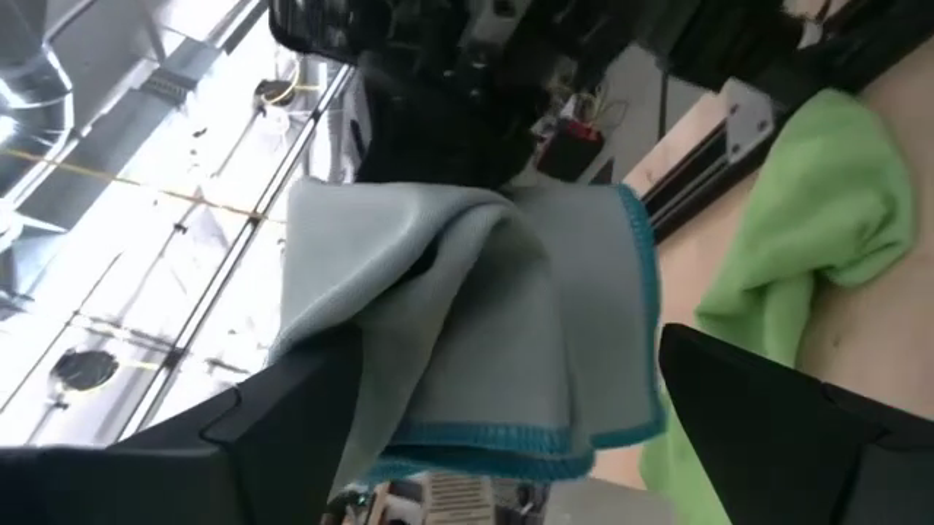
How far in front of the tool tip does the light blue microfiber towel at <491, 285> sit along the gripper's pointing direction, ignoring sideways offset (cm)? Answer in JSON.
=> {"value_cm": 1.1}
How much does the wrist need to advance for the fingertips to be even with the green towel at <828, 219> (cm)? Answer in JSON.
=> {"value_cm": 18.8}
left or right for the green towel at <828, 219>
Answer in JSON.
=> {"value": "right"}
